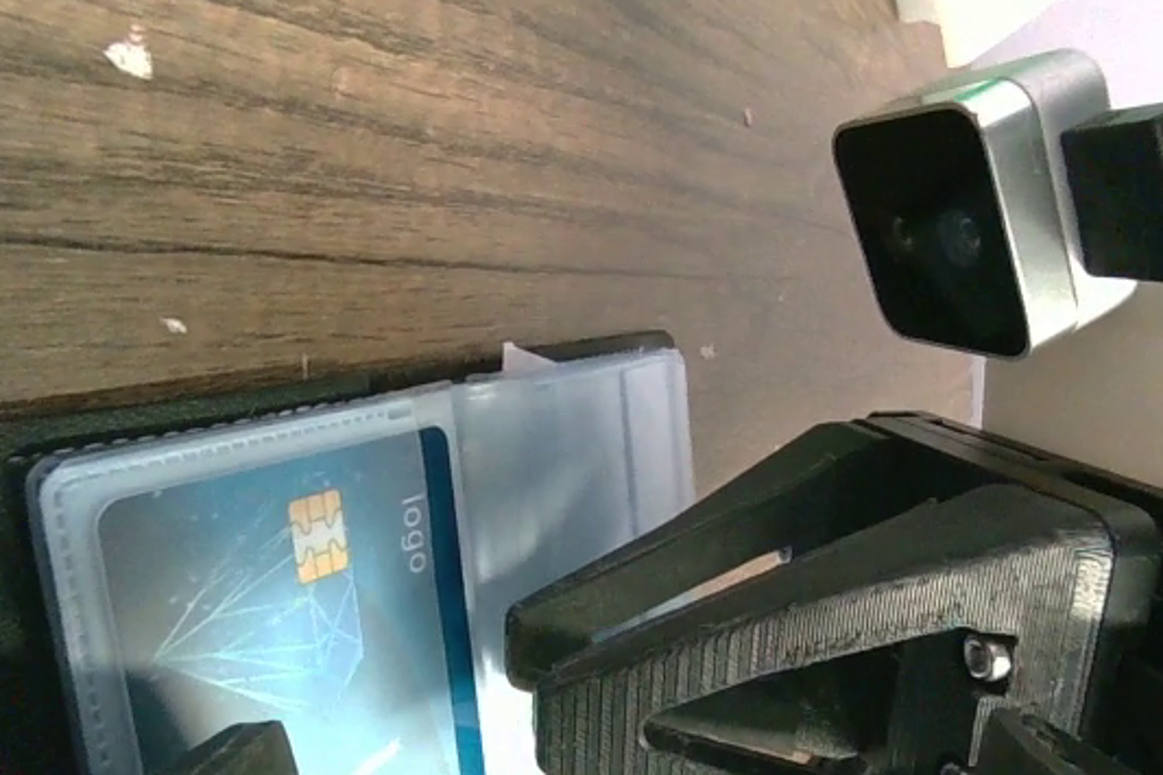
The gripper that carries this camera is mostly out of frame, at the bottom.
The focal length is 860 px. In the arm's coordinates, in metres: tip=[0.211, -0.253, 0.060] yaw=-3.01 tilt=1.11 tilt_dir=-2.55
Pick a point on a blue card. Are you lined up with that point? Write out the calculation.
Blue card: pixel (289, 592)
Spot straight below the gripper: (351, 712)
Offset right in the image ≈ -0.010 m
Offset up in the image ≈ 0.018 m
Image right, in the arm's axes = (cos(yaw), sin(yaw)) = (cos(-3.01), sin(-3.01)) = (-0.991, -0.131)
Image up, in the arm's axes = (-sin(yaw), cos(yaw)) = (0.131, -0.991)
Move = offset right × image right + offset up × image up = -0.010 × (-0.991, -0.131) + 0.018 × (0.131, -0.991) = (0.012, -0.017) m
New position = tip + move = (0.211, -0.253) + (0.012, -0.017) = (0.223, -0.270) m
Distance to move = √(0.012² + (-0.017)²) = 0.021 m
Lined up (within 0.02 m)? 0.021 ≥ 0.02, so no
